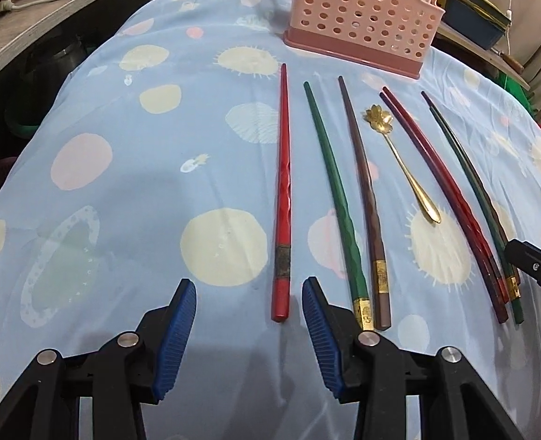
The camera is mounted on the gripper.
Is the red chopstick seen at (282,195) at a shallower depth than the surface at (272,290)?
Nope
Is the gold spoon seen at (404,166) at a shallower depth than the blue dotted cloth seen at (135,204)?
Nope
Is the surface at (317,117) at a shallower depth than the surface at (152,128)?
Nope
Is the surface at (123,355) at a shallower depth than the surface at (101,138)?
Yep
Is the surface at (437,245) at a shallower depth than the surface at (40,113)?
Yep
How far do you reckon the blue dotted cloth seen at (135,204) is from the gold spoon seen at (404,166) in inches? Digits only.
7.7
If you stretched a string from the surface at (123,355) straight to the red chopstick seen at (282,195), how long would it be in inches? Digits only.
5.0
